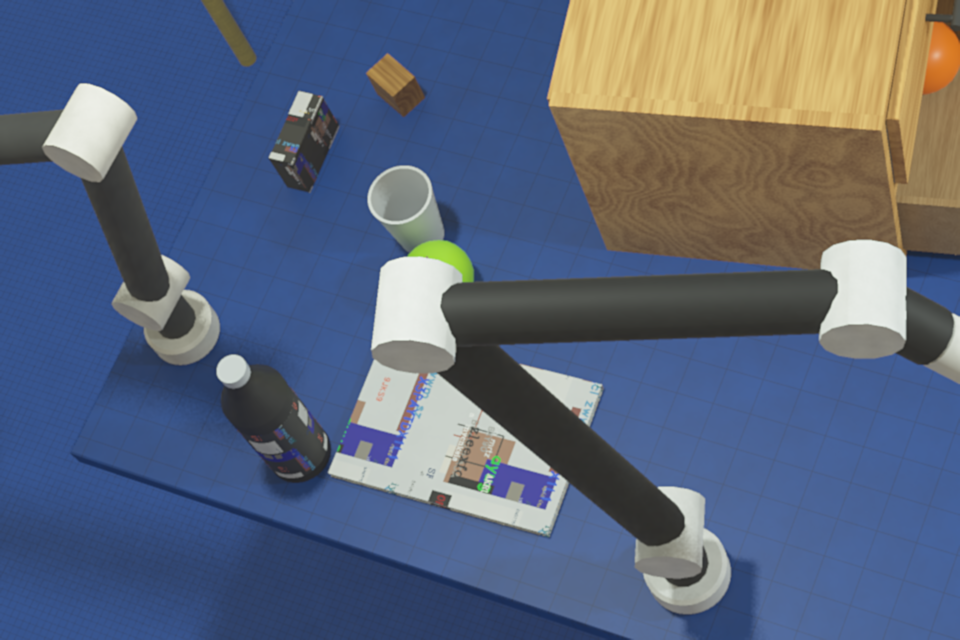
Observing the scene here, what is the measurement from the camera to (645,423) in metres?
2.242

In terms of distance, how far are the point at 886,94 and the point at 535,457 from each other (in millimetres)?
531

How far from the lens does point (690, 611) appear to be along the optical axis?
213.3 cm

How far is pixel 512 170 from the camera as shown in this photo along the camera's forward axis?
240.9 centimetres

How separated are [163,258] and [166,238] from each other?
1.020m

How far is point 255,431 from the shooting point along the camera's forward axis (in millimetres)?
2181

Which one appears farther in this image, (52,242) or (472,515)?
(52,242)

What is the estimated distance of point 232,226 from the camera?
8.087 feet

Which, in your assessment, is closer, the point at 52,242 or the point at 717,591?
the point at 717,591

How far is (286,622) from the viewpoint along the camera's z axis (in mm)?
2993

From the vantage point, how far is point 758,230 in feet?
7.272

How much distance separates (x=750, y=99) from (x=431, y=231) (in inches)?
18.06

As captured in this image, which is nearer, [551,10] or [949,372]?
[949,372]

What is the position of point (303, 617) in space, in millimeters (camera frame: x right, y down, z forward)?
(-242, 408, 2990)

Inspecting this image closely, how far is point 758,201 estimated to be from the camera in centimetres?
215.8

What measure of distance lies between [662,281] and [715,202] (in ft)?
1.852

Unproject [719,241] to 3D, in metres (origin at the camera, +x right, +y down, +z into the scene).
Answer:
(0.248, -0.081, 2.259)

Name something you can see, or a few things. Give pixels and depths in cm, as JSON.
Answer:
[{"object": "cup", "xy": [406, 206], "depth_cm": 238.8}, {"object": "bottle", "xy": [273, 420], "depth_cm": 217.4}]
